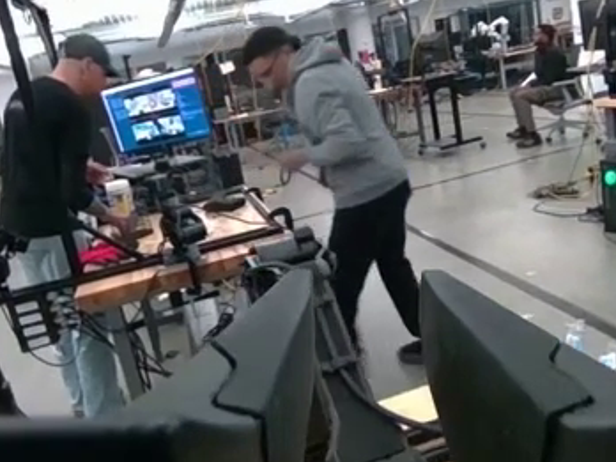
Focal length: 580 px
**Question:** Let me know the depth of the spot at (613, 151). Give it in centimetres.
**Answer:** Its depth is about 361.9 centimetres.

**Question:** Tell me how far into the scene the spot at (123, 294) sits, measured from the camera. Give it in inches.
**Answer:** Roughly 74.9 inches from the viewpoint.

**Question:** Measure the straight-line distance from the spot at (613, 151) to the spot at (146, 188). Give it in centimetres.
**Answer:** Estimated: 290.8 centimetres.

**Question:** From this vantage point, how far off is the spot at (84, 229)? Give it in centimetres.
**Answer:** Depth: 207.5 centimetres.

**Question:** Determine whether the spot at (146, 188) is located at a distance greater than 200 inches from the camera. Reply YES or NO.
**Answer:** NO.

